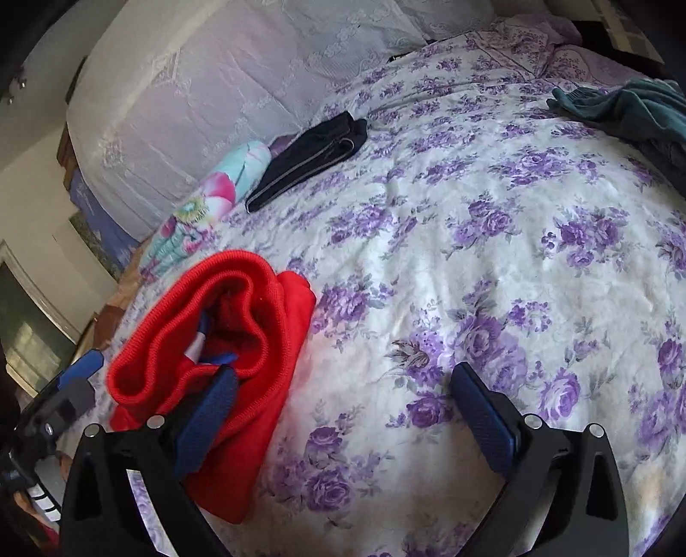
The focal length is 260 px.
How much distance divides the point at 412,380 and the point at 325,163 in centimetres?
41.4

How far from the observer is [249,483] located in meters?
0.098

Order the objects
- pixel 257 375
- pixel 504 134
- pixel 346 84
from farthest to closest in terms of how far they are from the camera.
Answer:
1. pixel 346 84
2. pixel 504 134
3. pixel 257 375

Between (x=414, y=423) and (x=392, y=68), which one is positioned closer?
(x=414, y=423)

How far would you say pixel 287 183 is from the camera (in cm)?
45.8

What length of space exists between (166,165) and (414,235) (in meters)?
1.062

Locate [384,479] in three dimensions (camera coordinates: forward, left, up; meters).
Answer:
(0.084, -0.016, -0.074)

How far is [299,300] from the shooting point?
6.42 inches

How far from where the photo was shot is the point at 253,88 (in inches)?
23.27

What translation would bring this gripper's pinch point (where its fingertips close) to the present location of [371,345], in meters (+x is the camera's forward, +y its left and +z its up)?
(0.005, -0.013, 0.009)

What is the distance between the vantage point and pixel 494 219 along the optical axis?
145 mm

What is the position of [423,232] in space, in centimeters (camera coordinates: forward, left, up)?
(17.5, -5.5, 4.1)

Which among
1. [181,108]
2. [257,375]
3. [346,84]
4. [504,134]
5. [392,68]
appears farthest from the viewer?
[181,108]

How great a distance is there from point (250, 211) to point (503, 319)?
1.661ft

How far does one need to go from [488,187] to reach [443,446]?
0.584ft

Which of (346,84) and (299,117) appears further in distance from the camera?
(299,117)

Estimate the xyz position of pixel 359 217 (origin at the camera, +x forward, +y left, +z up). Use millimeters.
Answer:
(234, -14, 68)

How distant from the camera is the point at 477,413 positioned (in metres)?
0.077

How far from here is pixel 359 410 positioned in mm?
112

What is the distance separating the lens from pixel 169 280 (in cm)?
52.4

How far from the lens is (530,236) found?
4.75 inches

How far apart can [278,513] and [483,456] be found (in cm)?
9.1

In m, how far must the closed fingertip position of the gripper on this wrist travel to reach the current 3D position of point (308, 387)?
0.025

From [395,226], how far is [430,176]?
7.8 centimetres

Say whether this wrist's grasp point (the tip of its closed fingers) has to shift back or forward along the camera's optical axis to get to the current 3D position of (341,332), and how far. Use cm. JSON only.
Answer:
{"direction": "forward", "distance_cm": 2.1}

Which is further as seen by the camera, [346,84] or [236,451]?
[346,84]

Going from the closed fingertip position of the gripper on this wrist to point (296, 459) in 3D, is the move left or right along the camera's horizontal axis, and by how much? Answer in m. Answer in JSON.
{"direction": "left", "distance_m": 0.023}
